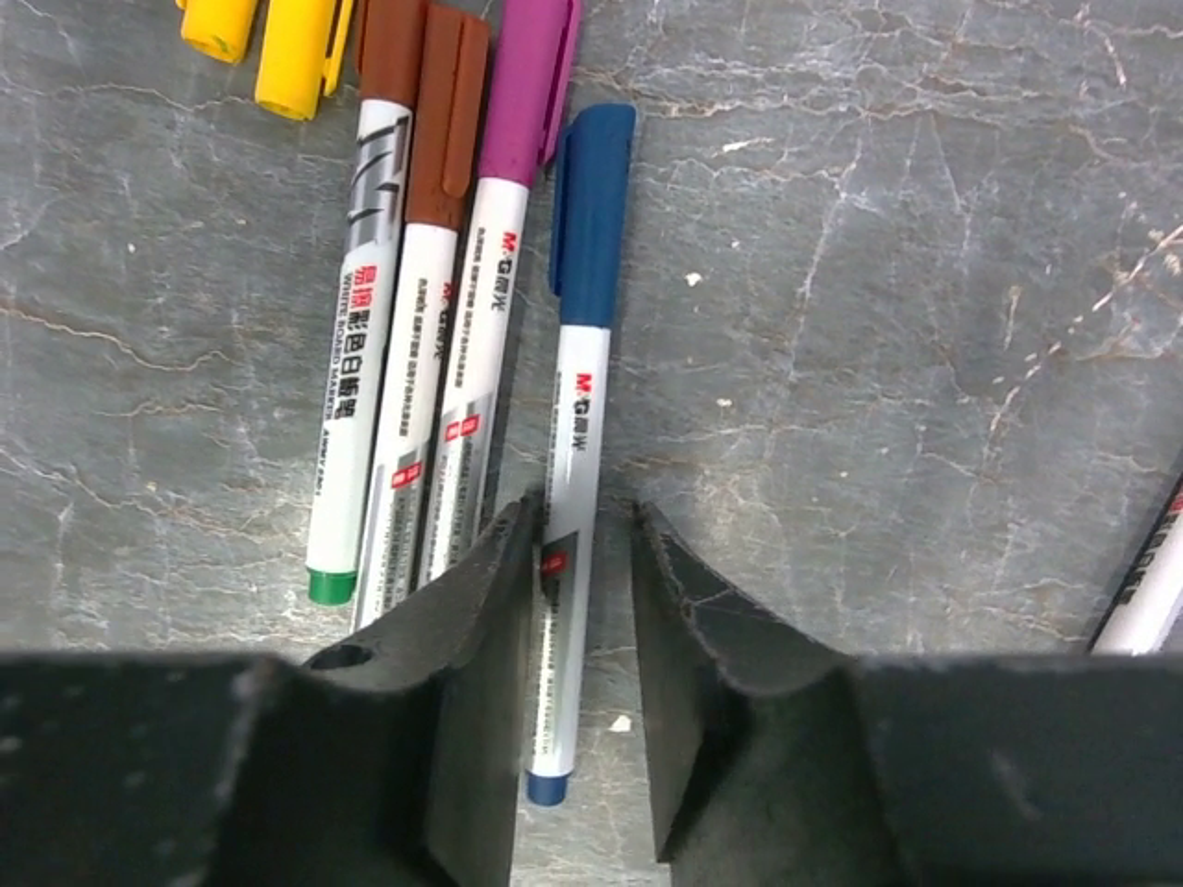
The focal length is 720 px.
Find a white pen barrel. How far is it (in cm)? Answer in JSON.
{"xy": [429, 248], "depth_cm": 13.8}
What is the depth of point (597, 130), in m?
0.135
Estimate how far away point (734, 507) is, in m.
0.152
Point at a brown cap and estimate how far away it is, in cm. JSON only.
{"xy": [450, 84], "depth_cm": 13.4}
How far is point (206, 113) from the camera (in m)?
0.145
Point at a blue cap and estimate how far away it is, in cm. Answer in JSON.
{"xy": [597, 139], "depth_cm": 13.5}
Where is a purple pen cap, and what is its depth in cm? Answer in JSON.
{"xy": [536, 41], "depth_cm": 13.3}
